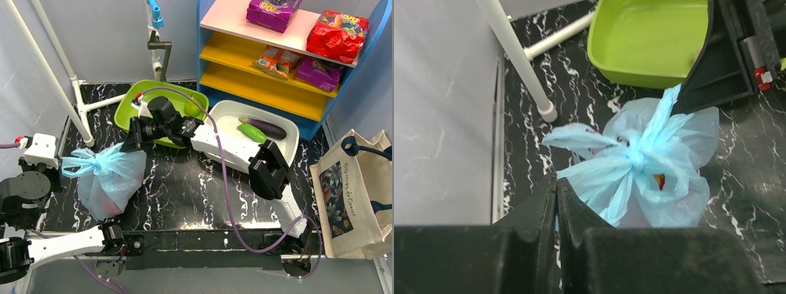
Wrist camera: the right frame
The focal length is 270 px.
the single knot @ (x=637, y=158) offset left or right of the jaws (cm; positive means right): 6.7
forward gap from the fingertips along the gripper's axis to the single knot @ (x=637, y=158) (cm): 5.3
